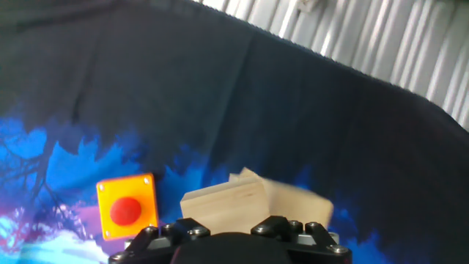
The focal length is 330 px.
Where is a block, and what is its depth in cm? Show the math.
Location: (126, 193)
Edges: (100, 211), (156, 203)
Apparent size = √((156 − 100)² + (211 − 203)²) = 57 px
True size ≈ 7.3 cm
Depth = focal length × true size ÷ apparent size = 330 × 7.3 ÷ 57 = 42.3 cm
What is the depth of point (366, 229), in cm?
58.0
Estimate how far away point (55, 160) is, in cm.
49.5
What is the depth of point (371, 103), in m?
0.58
